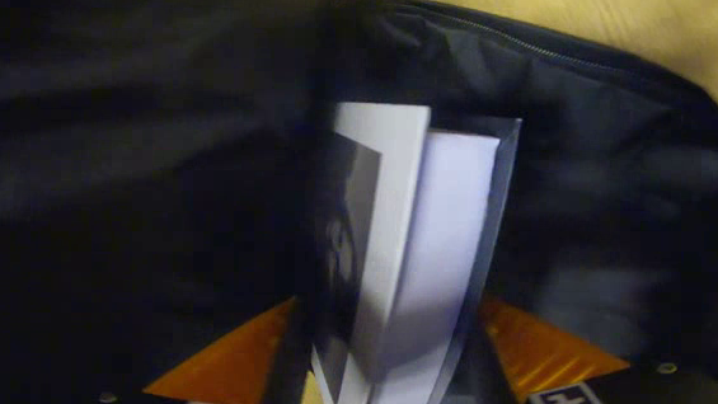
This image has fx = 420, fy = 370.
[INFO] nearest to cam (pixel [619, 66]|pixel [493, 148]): pixel [493, 148]
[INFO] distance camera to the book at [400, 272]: 9.6 centimetres
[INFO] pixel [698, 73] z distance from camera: 13.8 centimetres
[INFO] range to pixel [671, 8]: 13.9 centimetres
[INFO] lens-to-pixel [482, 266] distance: 9.9 centimetres
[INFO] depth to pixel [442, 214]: 9.2 centimetres
